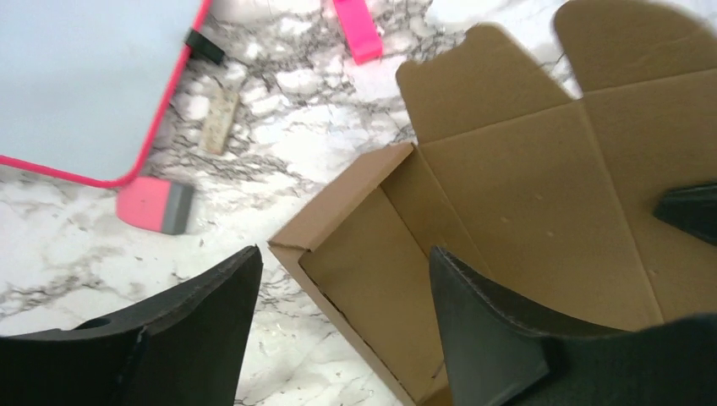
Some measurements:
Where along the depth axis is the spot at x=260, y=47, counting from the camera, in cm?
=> I'd estimate 31.7 cm.
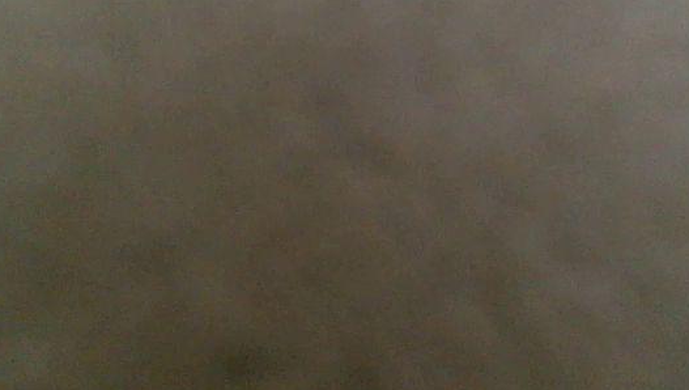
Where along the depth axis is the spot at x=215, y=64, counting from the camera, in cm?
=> I'd estimate 1.7 cm.
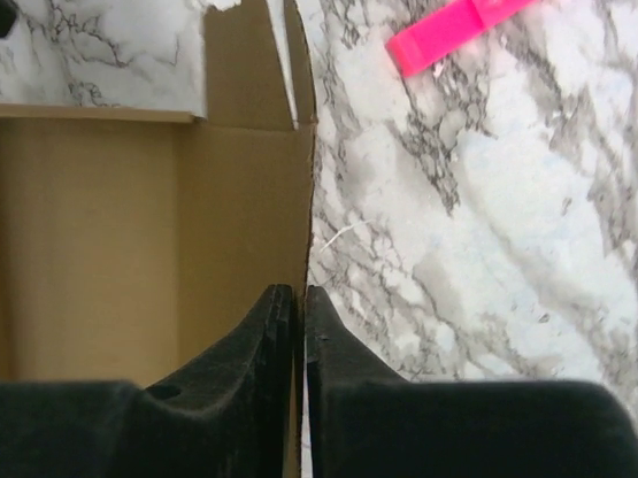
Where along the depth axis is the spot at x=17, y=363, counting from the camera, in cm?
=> I'd estimate 29.0 cm.
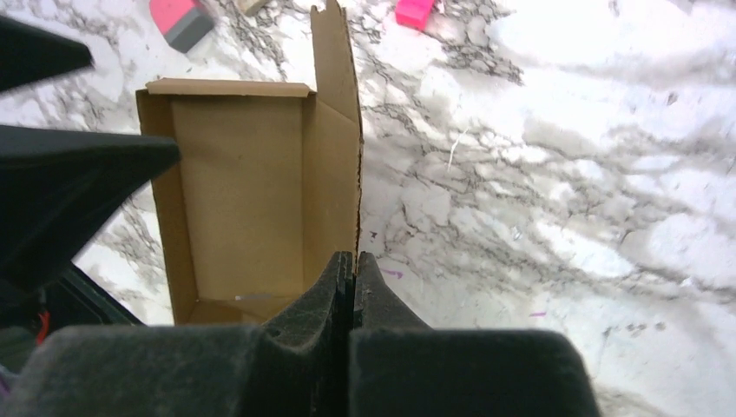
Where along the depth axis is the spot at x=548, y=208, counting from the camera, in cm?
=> I'd estimate 29.0 cm.
